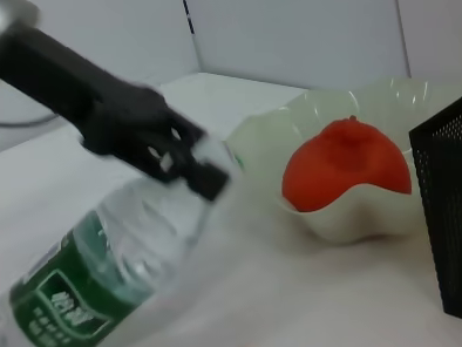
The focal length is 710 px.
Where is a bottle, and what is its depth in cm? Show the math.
Pixel: (129, 245)
Edges: (62, 239), (131, 311)
Span in pixels = √((131 - 62)² + (311 - 239)²) = 100 px
Actual span ≈ 5.4 cm
Depth = focal length × actual span / span in pixels = 710 × 5.4 / 100 = 38.3 cm
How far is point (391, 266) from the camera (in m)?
0.450
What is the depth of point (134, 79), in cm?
98.0
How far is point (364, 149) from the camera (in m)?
0.492
